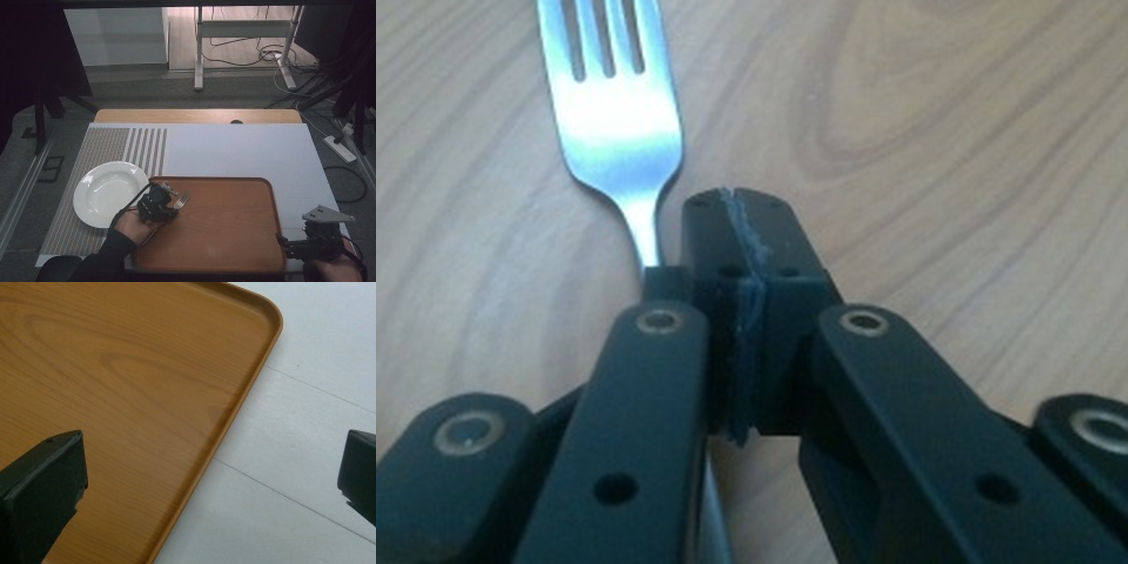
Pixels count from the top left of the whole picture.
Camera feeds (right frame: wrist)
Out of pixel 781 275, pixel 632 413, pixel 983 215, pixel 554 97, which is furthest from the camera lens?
pixel 983 215

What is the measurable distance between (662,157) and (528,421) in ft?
0.209

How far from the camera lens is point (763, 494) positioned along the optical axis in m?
0.109

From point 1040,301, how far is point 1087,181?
3.1 centimetres

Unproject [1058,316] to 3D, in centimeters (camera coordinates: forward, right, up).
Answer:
(13.0, 6.6, -0.8)

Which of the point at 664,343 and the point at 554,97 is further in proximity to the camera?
the point at 554,97

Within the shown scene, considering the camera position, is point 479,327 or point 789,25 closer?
point 479,327

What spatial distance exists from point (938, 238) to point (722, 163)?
49 mm

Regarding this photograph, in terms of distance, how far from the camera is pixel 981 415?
0.064 m

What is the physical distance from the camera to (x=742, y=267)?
8.5cm

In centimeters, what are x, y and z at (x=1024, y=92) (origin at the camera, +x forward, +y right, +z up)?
(13.5, 6.1, 4.3)

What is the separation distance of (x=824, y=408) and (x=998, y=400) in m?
0.058

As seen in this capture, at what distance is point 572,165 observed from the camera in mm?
107

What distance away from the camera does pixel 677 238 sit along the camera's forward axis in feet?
0.367

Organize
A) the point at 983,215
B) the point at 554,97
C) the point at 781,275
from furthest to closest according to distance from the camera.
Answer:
the point at 983,215 > the point at 554,97 > the point at 781,275

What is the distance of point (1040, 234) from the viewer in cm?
13.1

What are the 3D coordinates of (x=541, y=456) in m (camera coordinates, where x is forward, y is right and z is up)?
(0.063, -0.024, -0.020)

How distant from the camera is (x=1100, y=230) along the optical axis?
0.135 metres

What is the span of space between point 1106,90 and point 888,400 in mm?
115

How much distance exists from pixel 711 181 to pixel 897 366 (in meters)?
0.058

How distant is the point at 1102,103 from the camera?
5.50 inches

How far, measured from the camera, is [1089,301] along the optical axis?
13.2cm

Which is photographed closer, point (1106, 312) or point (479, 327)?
point (479, 327)
